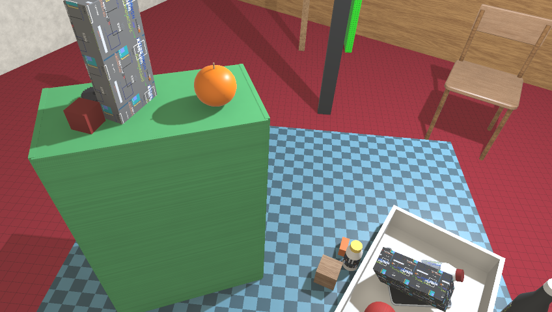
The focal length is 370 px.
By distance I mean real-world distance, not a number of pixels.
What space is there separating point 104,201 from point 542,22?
266.2 centimetres

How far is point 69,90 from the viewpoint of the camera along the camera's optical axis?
0.633 metres

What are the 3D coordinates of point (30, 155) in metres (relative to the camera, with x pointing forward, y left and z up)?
(0.517, 0.341, 0.000)

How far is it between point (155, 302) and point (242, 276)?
0.692 feet

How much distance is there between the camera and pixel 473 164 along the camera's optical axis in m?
2.527

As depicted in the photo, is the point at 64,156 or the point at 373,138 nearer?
the point at 64,156

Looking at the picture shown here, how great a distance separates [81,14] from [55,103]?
208mm

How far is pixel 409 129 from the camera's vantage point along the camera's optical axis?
2.771m

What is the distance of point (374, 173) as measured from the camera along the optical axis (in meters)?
1.255

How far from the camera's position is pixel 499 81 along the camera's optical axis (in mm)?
2442

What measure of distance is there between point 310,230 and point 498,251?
1.507 m

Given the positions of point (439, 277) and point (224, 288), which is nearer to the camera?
point (439, 277)

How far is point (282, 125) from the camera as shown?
2.742 m

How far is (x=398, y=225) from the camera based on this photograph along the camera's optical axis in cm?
108.3

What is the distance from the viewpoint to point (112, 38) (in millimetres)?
503

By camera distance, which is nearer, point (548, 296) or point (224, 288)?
point (548, 296)

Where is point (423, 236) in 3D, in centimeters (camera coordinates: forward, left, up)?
(105.4, -41.8, -23.0)
